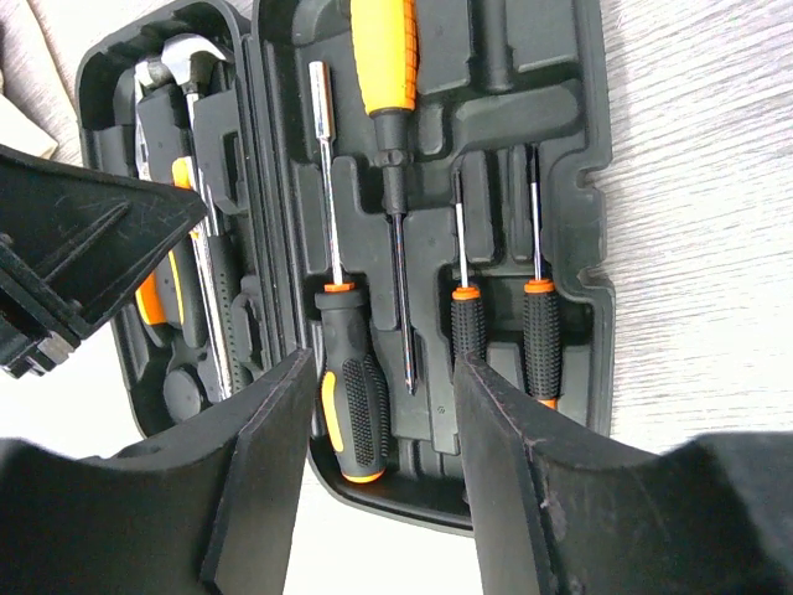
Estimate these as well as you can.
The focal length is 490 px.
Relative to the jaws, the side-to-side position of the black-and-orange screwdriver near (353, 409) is 15 millimetres to the left.
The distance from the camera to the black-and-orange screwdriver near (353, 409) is 229 millimetres.
